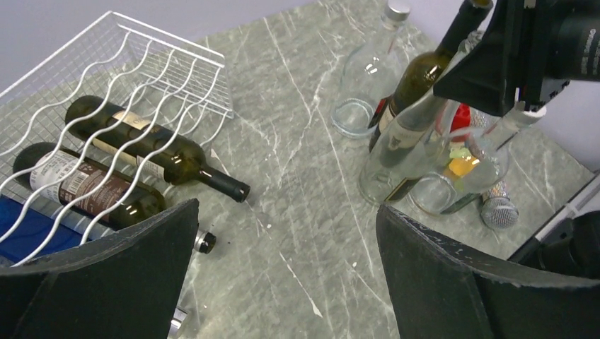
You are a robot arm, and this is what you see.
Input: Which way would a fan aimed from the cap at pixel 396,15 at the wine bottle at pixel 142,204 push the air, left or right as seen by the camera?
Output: Left.
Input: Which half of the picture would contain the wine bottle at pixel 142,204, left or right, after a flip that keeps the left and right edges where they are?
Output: Left.
